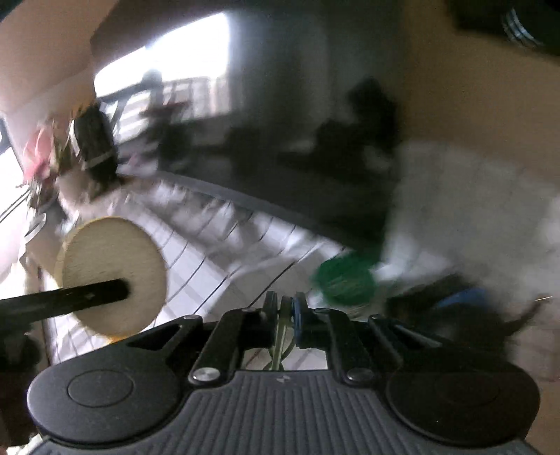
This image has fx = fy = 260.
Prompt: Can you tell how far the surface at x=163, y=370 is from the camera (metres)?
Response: 0.054

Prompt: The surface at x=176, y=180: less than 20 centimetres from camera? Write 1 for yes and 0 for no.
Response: 0

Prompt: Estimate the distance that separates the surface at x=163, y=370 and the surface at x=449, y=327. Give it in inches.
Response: 8.9

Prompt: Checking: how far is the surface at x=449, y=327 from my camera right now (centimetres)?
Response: 19.0

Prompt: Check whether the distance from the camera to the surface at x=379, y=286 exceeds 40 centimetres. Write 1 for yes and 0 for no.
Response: 0

